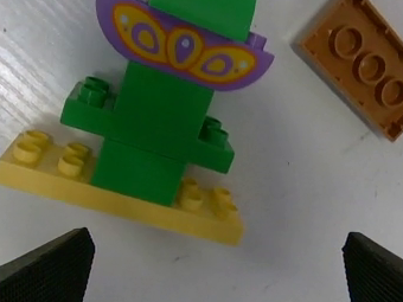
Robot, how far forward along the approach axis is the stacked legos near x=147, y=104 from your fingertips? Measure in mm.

Around 43 millimetres to go.

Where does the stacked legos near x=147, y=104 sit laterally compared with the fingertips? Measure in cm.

2.5 centimetres left or so.

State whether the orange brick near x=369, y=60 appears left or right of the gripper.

Right, I think.

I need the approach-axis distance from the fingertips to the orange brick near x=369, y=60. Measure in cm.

8.5 centimetres forward.

